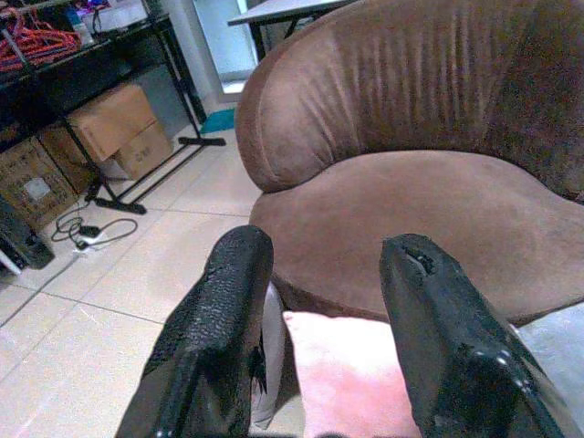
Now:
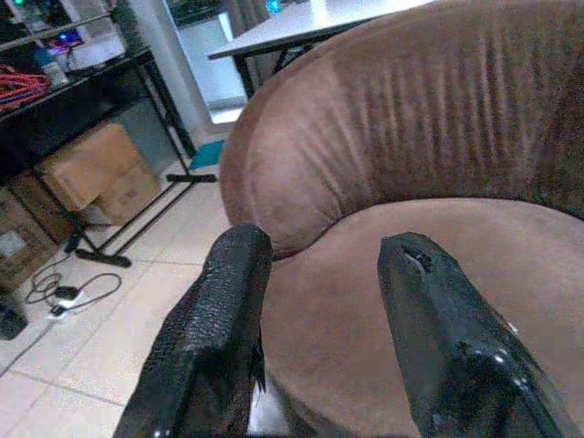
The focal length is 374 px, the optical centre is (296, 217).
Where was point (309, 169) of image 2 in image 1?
[309, 118]
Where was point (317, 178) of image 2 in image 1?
[314, 126]
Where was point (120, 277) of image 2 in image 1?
[137, 222]
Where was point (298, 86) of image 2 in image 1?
[303, 49]
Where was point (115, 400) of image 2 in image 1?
[136, 315]
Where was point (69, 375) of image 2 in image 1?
[94, 296]
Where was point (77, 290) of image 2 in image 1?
[98, 230]
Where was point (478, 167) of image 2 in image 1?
[445, 123]
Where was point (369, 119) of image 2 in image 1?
[359, 80]
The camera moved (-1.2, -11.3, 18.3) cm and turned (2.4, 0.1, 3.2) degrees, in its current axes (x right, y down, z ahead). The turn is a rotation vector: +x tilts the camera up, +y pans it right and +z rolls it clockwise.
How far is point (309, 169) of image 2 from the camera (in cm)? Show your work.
Match in image 1: (309, 118)
Lens distortion: small
Corrected for the turn = (309, 118) rotated by (-2.4, -0.1, -3.2) degrees = (303, 134)
Parallax in y = 134 - 169 = -35 px
Pixels from centre = 134 - 217 = -83 px
Depth = (focal length * move down - pixels from centre * move ahead) / parallax = (374 * (-11.3) - (-83) * 18.3) / (-35) = (-4226.2 - (-1518.9)) / (-35) = -2707.3 / (-35) = 77.4 cm
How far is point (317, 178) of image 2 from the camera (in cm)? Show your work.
Match in image 1: (314, 126)
Lens distortion: small
Corrected for the turn = (314, 126) rotated by (-2.4, -0.1, -3.2) degrees = (309, 142)
Parallax in y = 142 - 178 = -36 px
Pixels from centre = 142 - 217 = -75 px
Depth = (focal length * move down - pixels from centre * move ahead) / parallax = (374 * (-11.3) - (-75) * 18.3) / (-36) = (-4226.2 - (-1372.5)) / (-36) = -2853.7 / (-36) = 79.3 cm
